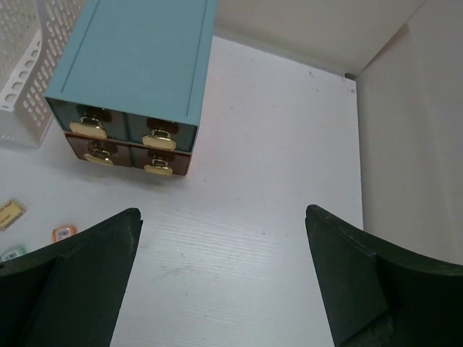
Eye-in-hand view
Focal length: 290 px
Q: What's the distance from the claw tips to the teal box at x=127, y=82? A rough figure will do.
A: around 24 centimeters
